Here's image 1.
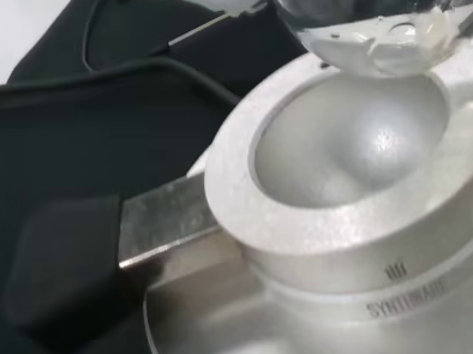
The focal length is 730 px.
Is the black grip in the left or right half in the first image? Left.
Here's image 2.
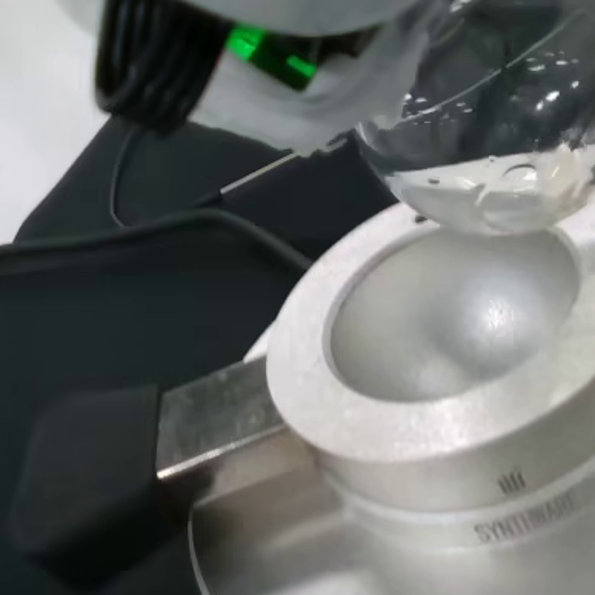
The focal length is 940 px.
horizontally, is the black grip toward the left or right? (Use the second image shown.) Left.
